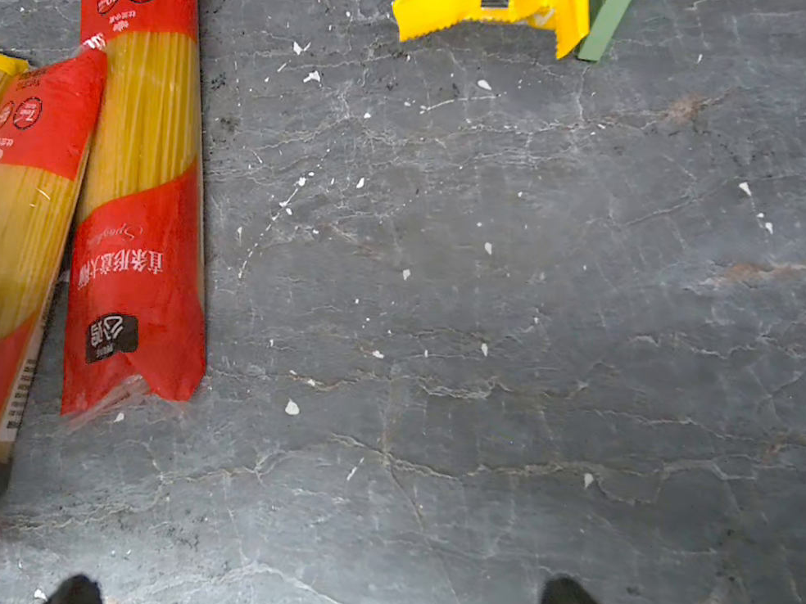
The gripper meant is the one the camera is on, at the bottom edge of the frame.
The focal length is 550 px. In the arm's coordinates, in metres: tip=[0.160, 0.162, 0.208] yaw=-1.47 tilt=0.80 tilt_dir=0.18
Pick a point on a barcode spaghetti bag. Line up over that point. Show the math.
Barcode spaghetti bag: at (136, 292)
Going straight down, the gripper lands at: (363, 529)
Gap right in the image ≈ -0.117 m
Gap up in the image ≈ 0.109 m
Image right, in the arm's axes = (cos(yaw), sin(yaw)) = (cos(-1.47), sin(-1.47)) = (0.101, -0.995)
Image up, in the arm's axes = (-sin(yaw), cos(yaw)) = (0.995, 0.101)
Move = gap right * image right + gap up * image up = -0.117 * (0.101, -0.995) + 0.109 * (0.995, 0.101) = (0.097, 0.127) m
Goal = tip + move = (0.160, 0.162) + (0.097, 0.127) = (0.257, 0.289) m
Distance to move = sqrt(0.097^2 + 0.127^2) = 0.160 m
Lined up already (within 0.02 m)? 0.160 >= 0.02, so no
